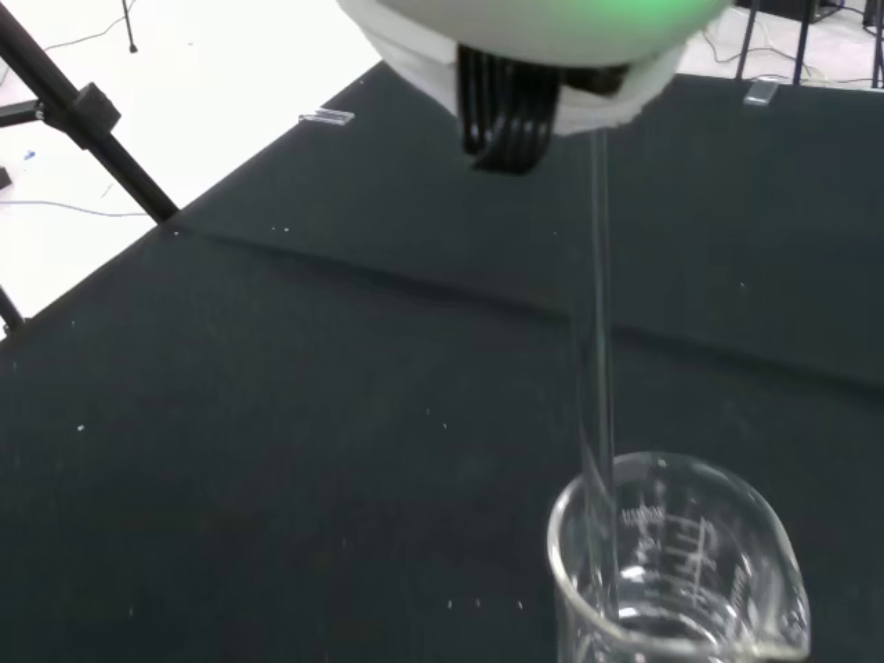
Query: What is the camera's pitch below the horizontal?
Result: 39 deg
